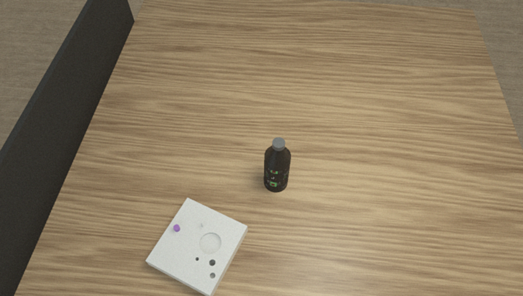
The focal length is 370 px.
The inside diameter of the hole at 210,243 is 2.1 inches.
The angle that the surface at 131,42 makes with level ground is 0°.
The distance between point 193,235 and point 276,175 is 9.7 inches.
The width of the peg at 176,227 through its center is 0.6 inches.
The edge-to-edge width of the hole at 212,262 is 0.6 inches.
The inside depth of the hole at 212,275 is 0.6 inches.
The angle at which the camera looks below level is 57°.
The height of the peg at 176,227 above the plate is 0.5 inches.
